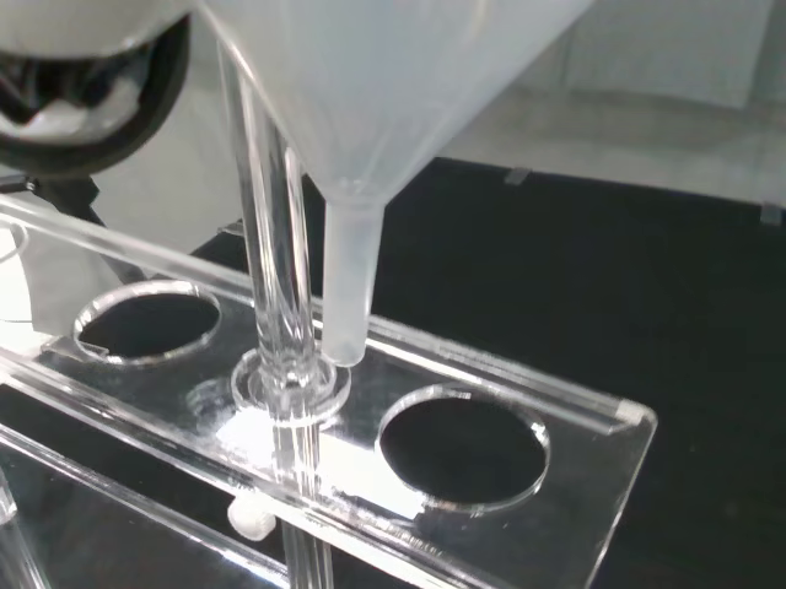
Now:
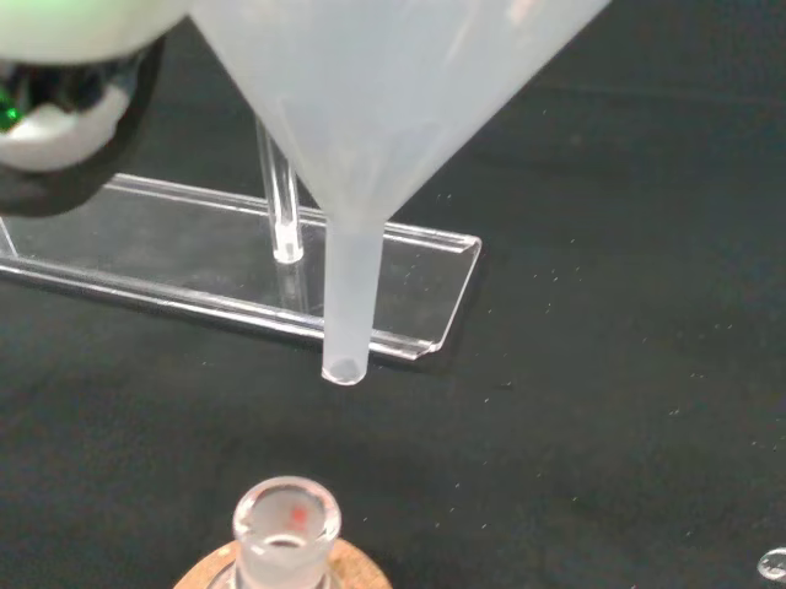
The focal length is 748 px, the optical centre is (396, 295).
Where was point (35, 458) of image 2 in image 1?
out of view
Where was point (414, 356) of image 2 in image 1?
out of view
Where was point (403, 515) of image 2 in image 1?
out of view
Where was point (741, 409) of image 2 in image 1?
out of view
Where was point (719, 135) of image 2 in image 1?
out of view
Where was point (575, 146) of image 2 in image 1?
[731, 532]
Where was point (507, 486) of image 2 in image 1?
out of view
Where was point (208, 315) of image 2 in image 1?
out of view
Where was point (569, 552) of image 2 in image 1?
out of view
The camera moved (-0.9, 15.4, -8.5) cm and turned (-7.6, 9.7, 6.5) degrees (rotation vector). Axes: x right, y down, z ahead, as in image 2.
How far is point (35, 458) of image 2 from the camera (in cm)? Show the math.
In image 1: out of view, so can't triangulate
Depth by eye ≈ 32.0 cm
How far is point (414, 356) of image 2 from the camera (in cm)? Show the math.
In image 1: out of view, so can't triangulate
Depth by eye ≈ 36.0 cm
